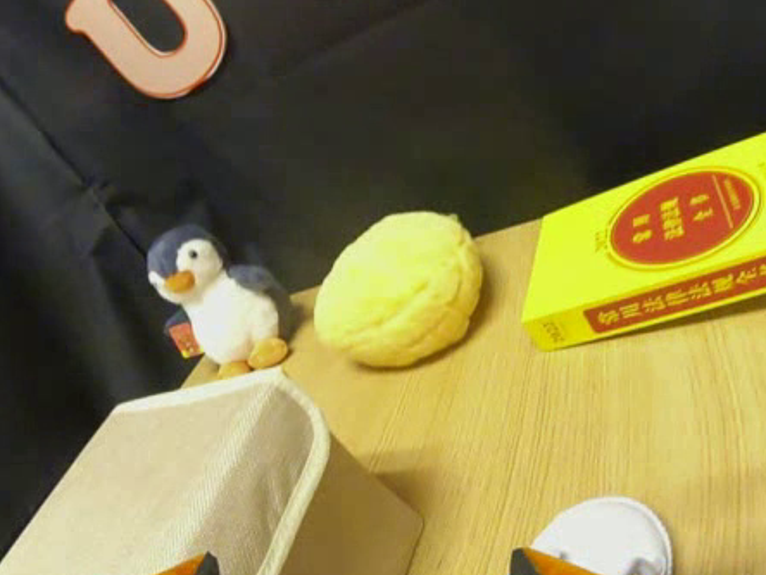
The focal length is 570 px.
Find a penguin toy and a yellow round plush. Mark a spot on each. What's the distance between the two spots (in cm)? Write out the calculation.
Penguin toy: at (238, 304), depth ≈ 68.0 cm
Yellow round plush: at (399, 296), depth ≈ 48.0 cm
Gap across the image ≈ 18.2 cm
Depth gap = 68.0 - 48.0 = 20.0 cm
Distance = sqrt(gap across the image^2 + depth gap^2) = sqrt(18.2^2 + 20.0^2) = 27.0 cm
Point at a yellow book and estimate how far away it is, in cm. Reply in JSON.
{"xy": [728, 227], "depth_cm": 34.5}
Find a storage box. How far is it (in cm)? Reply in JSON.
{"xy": [214, 472], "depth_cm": 25.2}
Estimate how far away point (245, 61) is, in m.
0.700
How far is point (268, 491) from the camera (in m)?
0.262
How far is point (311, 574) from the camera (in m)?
0.269
